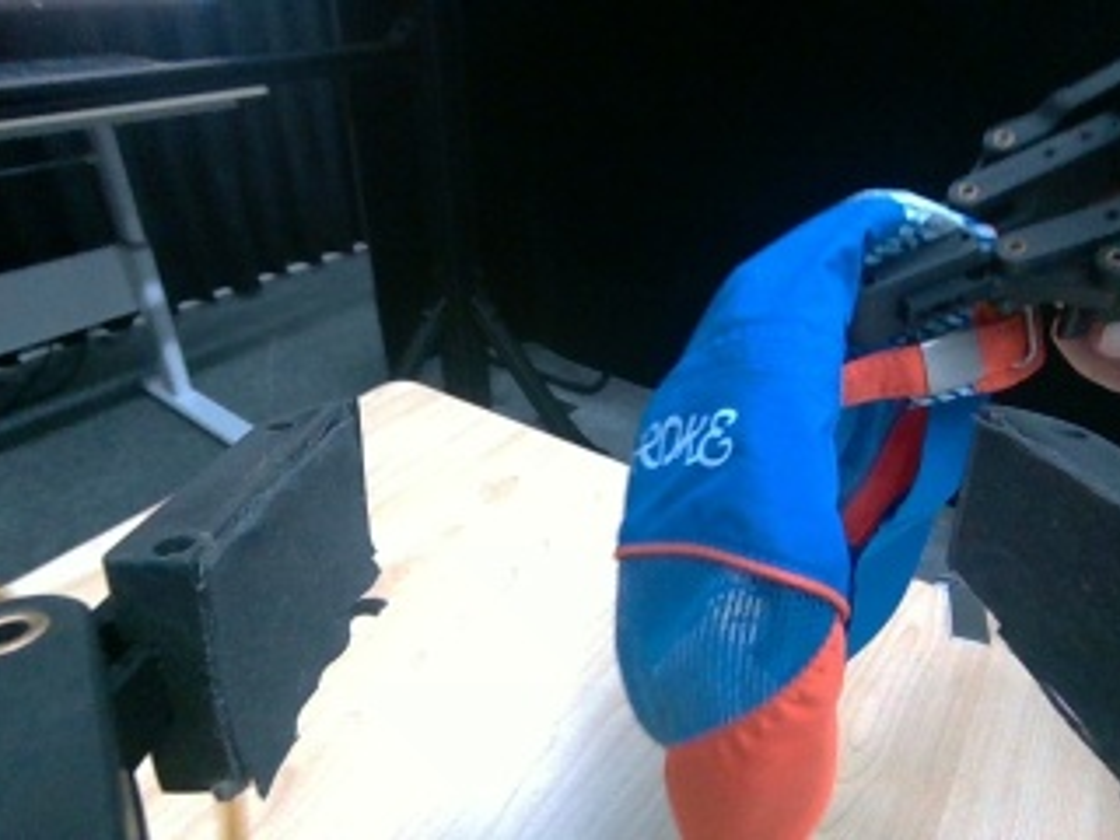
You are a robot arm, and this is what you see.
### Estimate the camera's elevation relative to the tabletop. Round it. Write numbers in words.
Thirty-four centimetres

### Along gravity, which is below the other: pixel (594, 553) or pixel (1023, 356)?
Pixel (594, 553)

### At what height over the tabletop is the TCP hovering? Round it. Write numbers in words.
Twenty-seven centimetres

